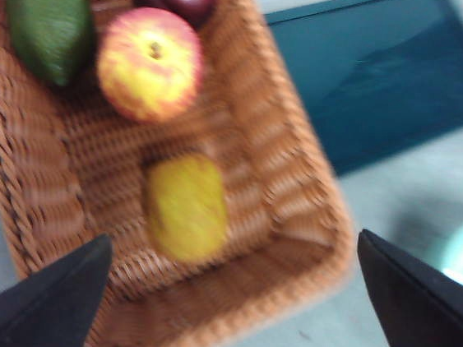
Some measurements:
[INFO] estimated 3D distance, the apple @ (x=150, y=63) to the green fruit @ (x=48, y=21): 7.3 centimetres
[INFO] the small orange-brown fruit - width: 5.1 centimetres
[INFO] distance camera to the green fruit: 23.9 centimetres
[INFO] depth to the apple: 23.0 centimetres
